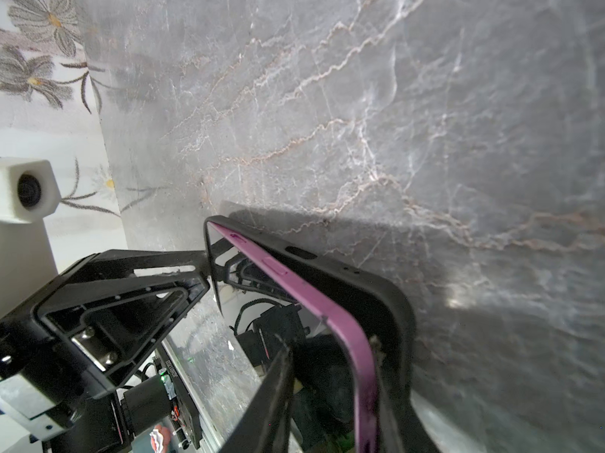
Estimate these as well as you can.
more distant: the point at (298, 196) or the point at (499, 75): The point at (298, 196)
camera depth of the point at (367, 265): 95 mm
the point at (449, 252) z-depth: 70 mm
lens-to-point at (355, 253) distance: 98 mm
the point at (404, 191) z-depth: 77 mm
